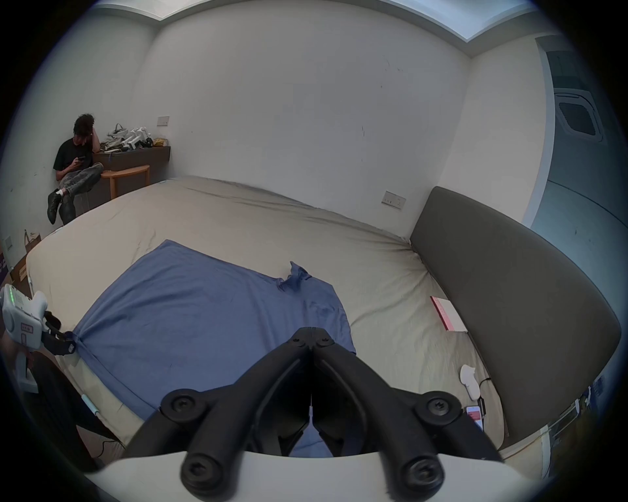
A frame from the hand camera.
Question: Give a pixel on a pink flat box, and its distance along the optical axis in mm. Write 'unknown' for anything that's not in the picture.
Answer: x=445, y=313, 661 millimetres

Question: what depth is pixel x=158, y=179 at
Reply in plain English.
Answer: Depth: 1348 millimetres.

